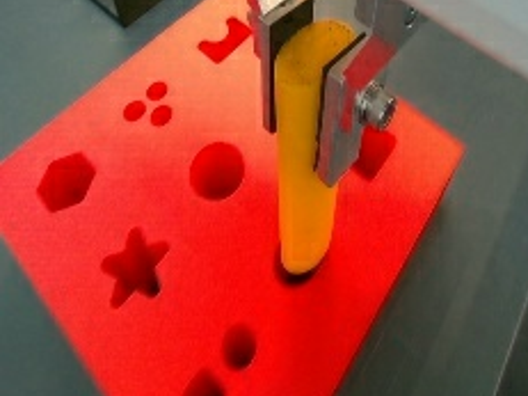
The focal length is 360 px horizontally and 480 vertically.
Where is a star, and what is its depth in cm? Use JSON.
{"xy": [133, 271], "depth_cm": 21.6}
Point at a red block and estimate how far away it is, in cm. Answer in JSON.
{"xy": [142, 216], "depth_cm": 21.4}
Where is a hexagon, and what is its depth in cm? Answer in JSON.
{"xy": [65, 181], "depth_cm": 24.1}
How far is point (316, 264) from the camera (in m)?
0.193
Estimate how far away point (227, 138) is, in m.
0.241
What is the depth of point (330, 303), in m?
0.193
